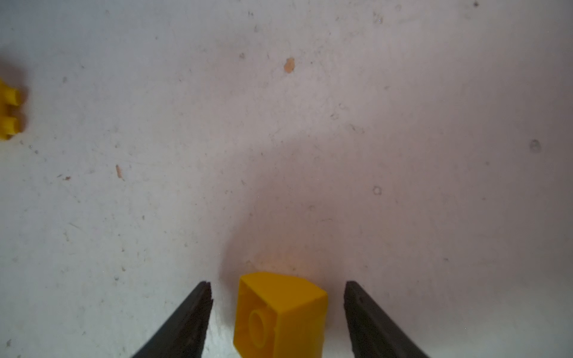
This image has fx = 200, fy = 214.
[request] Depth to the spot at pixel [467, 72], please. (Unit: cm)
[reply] I'd estimate 10.1 centimeters.
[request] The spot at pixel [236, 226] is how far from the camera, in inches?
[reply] It's roughly 4.2 inches from the lens.
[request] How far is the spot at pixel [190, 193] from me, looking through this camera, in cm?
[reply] Approximately 10.9 centimeters.
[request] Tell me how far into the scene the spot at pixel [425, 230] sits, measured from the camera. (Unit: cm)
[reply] Depth: 10.0 centimeters.
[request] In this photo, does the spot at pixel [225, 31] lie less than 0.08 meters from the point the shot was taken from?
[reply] No
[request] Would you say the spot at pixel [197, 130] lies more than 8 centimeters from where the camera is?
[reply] Yes
